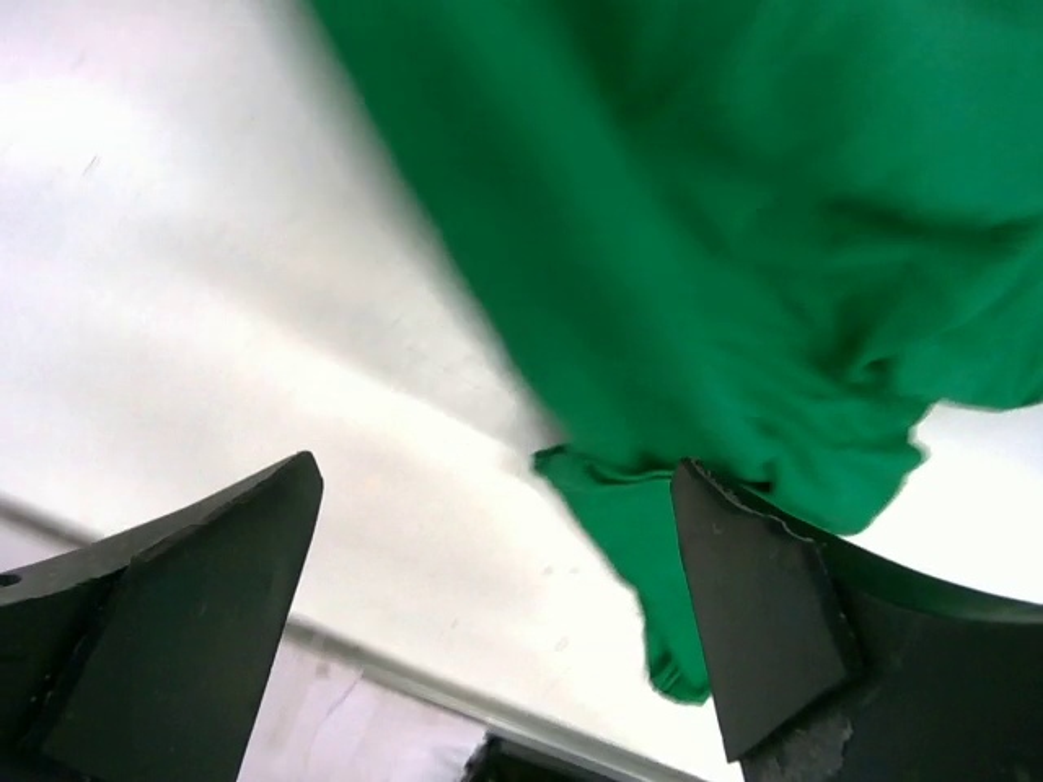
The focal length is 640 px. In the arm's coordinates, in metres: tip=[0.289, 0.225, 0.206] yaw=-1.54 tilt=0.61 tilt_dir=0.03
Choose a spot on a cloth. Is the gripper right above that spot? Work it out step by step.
Cloth: at (740, 224)
Going straight down, the gripper lands at: (510, 335)
Error right in the picture ≈ 0.106 m
Error up in the picture ≈ 0.056 m
Picture right, in the arm's axes = (cos(yaw), sin(yaw)) = (cos(-1.54), sin(-1.54)) = (0.031, -1.000)
Picture up, in the arm's axes = (-sin(yaw), cos(yaw)) = (1.000, 0.031)
Move = error right × picture right + error up × picture up = 0.106 × (0.031, -1.000) + 0.056 × (1.000, 0.031) = (0.059, -0.104) m
New position = tip + move = (0.289, 0.225) + (0.059, -0.104) = (0.348, 0.121) m
Length of the move = √(0.059² + (-0.104)²) = 0.120 m
Lined up (within 0.02 m)? 0.120 ≥ 0.02, so no
